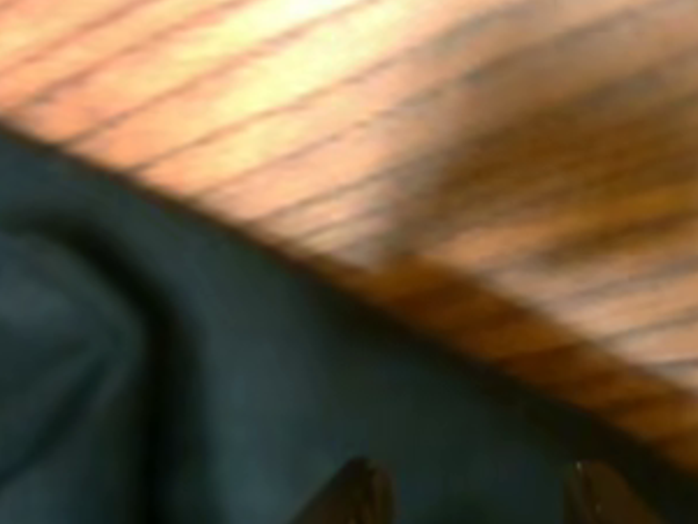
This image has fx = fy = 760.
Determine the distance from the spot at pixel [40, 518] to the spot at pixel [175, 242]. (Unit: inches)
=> 2.2 in or so.
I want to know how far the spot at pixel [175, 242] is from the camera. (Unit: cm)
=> Maybe 13.9 cm.
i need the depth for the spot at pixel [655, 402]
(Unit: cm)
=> Estimated at 12.8 cm.
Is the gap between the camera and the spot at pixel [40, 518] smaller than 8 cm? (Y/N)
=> N.
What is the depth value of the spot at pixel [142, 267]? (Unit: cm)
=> 14.2 cm from the camera.
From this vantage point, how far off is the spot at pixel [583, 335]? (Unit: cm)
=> Its depth is about 12.8 cm.
